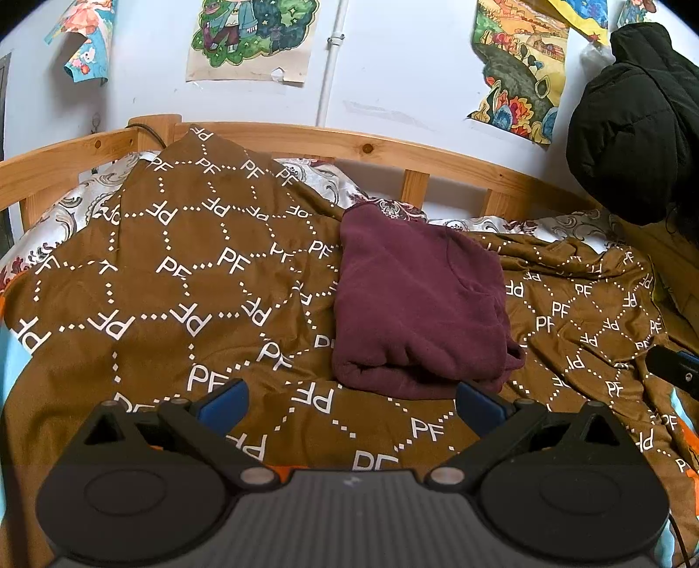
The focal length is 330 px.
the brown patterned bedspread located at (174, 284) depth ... 0.26 meters.
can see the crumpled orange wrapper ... No.
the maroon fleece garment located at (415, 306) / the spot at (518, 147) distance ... 0.58 meters.
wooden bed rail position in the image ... (349, 146)
